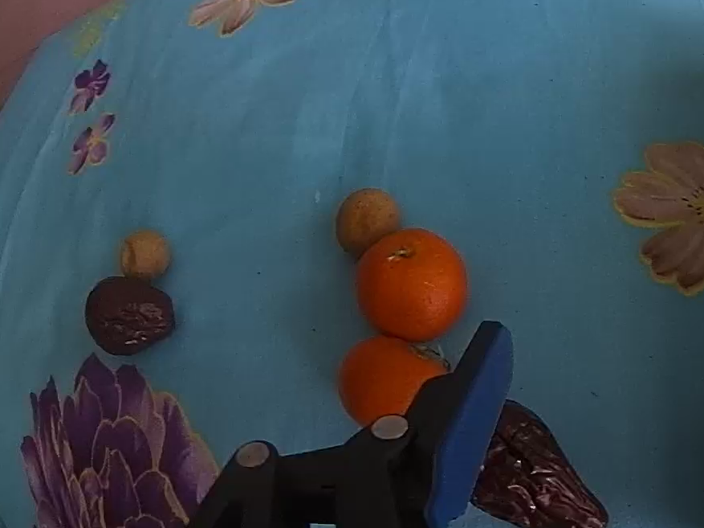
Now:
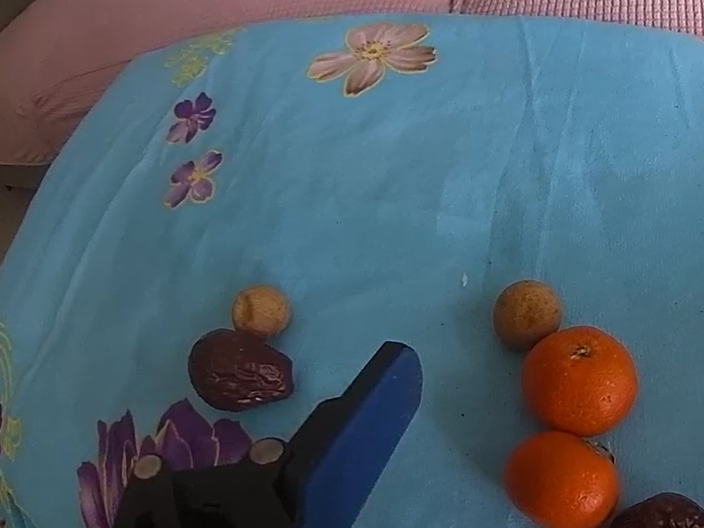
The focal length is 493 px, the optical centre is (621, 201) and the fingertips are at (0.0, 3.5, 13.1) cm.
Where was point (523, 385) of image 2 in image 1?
[357, 293]
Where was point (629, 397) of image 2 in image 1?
[455, 298]
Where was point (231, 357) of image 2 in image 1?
[115, 301]
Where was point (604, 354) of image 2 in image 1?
[424, 254]
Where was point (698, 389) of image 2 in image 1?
[540, 289]
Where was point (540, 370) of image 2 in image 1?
[366, 276]
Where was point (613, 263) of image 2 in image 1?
[457, 164]
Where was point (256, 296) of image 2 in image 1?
[137, 241]
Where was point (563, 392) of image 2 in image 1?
[383, 295]
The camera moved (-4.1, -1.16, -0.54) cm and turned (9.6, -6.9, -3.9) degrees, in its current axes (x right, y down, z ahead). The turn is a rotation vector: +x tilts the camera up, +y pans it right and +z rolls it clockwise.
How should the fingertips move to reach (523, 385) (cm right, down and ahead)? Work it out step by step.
Match in image 1: (357, 293)
Lens distortion: too large to triangulate
Depth by eye ≈ 15.3 cm
Right of the camera ≈ -3.2 cm
Down from the camera ≈ 6.1 cm
Offset = (right, down, depth) - fingertips = (-3.2, 6.1, 15.3) - (0.0, 3.5, 13.1) = (-3.2, 2.6, 2.2) cm
Would closing now pinch that exact spot? no
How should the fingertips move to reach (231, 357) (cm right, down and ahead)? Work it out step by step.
Match in image 1: (115, 301)
Lens distortion: too large to triangulate
Depth by eye ≈ 13.0 cm
Right of the camera ≈ -14.1 cm
Down from the camera ≈ 5.6 cm
Offset = (right, down, depth) - fingertips = (-14.1, 5.6, 13.0) - (0.0, 3.5, 13.1) = (-14.1, 2.1, -0.1) cm
Would closing now pinch that exact spot? no
